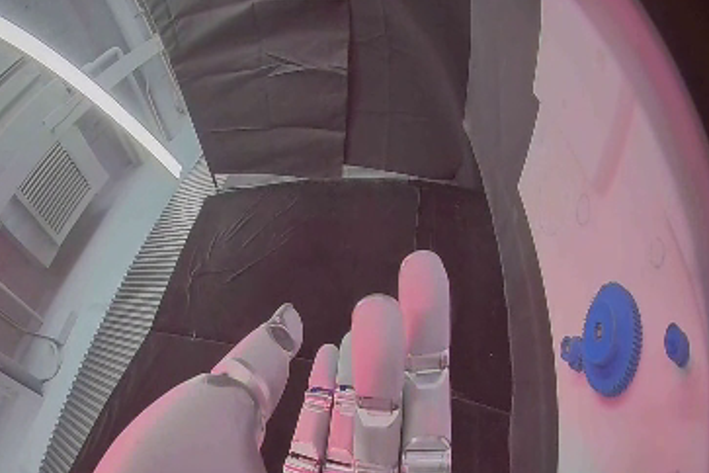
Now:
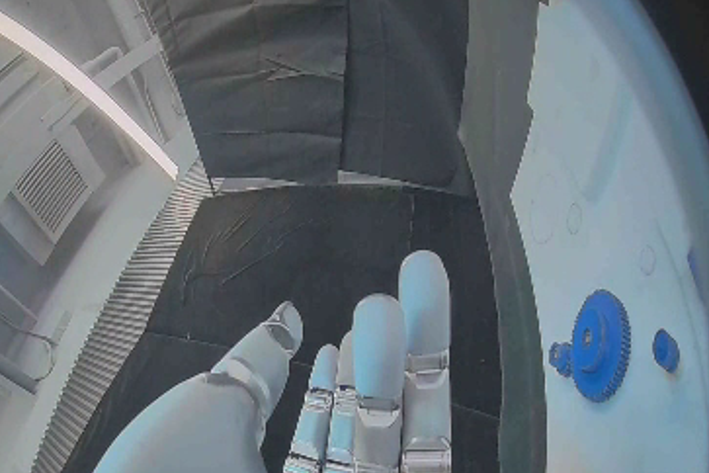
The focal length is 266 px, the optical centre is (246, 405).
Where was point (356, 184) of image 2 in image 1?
[361, 178]
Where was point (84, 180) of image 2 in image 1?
[88, 181]
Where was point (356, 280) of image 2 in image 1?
[360, 276]
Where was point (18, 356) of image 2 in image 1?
[25, 358]
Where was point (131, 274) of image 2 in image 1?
[137, 274]
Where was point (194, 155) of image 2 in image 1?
[197, 153]
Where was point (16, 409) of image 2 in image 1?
[23, 410]
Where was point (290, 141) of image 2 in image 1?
[293, 137]
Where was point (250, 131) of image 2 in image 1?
[253, 128]
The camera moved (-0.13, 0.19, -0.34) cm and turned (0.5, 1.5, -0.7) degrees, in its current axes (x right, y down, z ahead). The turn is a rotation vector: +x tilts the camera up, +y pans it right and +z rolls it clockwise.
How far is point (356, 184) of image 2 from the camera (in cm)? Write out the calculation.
In image 1: (361, 178)
Lens distortion: too large to triangulate
Depth by eye ~ 90.1 cm
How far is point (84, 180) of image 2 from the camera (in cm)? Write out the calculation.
In image 1: (88, 181)
Lens distortion: too large to triangulate
Depth by eye ~ 151.5 cm
